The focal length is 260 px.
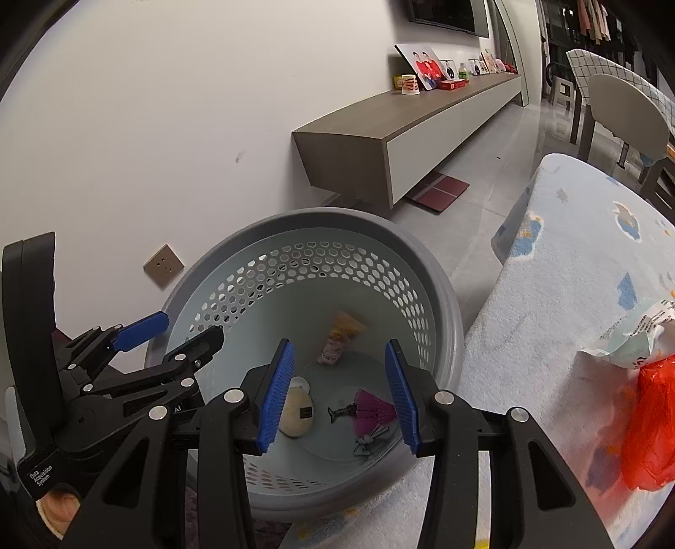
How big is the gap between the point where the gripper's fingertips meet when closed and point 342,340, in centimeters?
25.5

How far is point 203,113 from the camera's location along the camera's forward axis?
1.489 feet

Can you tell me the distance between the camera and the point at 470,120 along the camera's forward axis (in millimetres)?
827

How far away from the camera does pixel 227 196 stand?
2.034 ft

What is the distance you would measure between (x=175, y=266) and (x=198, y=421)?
2.122ft

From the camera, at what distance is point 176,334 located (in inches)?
8.77

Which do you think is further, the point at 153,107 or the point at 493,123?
the point at 493,123

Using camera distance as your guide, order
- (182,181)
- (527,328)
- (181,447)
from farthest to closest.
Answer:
1. (182,181)
2. (527,328)
3. (181,447)

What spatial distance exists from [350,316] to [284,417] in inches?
6.88

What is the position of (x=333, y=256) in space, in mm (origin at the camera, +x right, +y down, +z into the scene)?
(-6, -33, 277)

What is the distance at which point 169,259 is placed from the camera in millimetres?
559

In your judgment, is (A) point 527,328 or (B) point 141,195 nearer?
(A) point 527,328

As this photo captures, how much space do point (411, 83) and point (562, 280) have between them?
3.137 feet

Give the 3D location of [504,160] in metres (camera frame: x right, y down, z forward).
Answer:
(0.887, -0.682, 1.057)

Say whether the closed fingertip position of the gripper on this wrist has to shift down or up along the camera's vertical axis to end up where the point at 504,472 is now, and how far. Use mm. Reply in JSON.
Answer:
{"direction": "down", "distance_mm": 16}

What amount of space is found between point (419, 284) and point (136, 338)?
228 mm

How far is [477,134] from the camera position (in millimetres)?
1278

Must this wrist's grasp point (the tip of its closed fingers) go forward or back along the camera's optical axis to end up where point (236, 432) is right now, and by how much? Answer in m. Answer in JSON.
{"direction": "back", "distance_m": 0.066}

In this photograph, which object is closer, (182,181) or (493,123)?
(182,181)

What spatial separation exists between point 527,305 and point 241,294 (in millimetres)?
291

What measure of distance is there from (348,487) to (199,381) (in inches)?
7.95

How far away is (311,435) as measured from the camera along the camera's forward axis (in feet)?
1.152

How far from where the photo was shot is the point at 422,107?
62.4 centimetres

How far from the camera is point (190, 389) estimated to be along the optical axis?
0.322 ft

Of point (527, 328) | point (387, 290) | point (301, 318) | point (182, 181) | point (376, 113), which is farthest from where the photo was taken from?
point (376, 113)

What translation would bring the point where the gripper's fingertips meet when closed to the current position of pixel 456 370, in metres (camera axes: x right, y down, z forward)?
(0.065, 0.010, 0.001)

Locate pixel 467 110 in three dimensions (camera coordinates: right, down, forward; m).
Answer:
(0.512, -0.710, 0.763)
